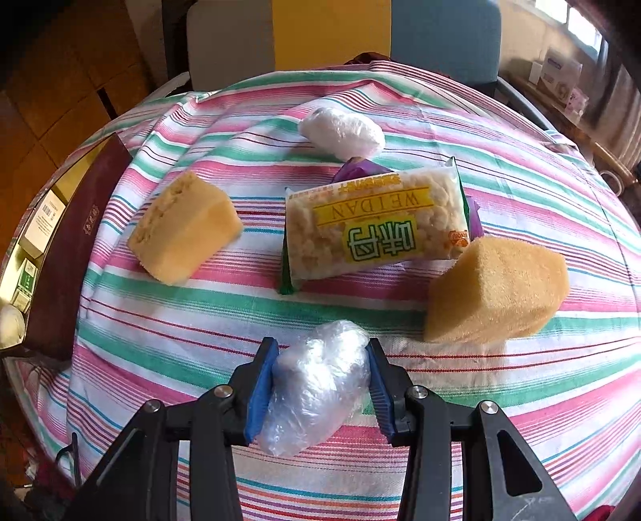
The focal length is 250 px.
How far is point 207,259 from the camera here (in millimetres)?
145

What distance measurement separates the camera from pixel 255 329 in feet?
0.418

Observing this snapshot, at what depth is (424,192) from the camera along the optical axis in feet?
0.346

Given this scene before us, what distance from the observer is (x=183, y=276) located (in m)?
0.138

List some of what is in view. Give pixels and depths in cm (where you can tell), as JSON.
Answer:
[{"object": "box", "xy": [85, 250]}, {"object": "snack packet", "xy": [376, 229], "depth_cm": 11.3}, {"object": "bench", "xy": [564, 110]}]

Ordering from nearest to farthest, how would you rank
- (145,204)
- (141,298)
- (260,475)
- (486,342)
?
1. (260,475)
2. (486,342)
3. (141,298)
4. (145,204)

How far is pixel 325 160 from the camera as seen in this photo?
0.620 feet

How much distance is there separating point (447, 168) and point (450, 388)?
0.116 meters

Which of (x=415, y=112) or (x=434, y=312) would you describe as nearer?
(x=434, y=312)

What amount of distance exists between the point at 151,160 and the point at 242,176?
0.144 m

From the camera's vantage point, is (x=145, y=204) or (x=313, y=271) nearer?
(x=313, y=271)

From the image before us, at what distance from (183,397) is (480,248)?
16.1 cm

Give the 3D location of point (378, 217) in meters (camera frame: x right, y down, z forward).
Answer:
(0.028, -0.030, 0.112)

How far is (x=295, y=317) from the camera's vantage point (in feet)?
0.429

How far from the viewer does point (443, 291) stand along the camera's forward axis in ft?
0.350

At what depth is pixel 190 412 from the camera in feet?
0.222

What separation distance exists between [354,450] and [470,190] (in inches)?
8.26

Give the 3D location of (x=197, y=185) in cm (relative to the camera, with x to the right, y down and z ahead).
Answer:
(-7.7, -5.9, 13.4)
